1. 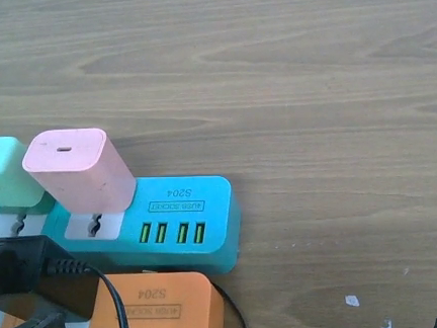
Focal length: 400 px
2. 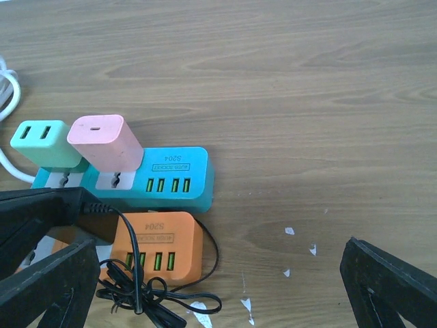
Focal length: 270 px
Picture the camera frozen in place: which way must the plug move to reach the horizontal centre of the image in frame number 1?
right
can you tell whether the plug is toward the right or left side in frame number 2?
left
